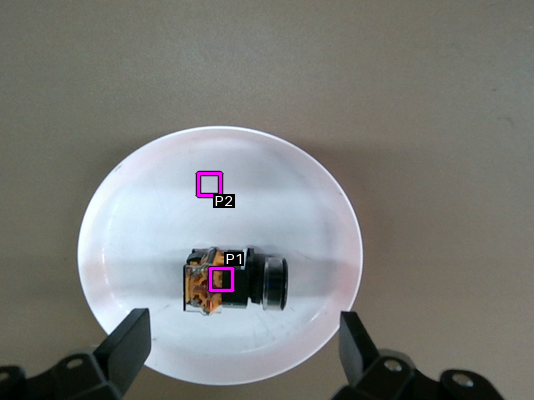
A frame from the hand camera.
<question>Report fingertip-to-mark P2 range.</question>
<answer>roughly 0.090m</answer>
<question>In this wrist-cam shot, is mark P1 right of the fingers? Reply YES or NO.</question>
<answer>NO</answer>
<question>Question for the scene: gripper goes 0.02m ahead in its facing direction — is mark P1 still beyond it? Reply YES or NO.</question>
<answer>YES</answer>
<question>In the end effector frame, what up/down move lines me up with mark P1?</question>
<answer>up: 0.006m</answer>
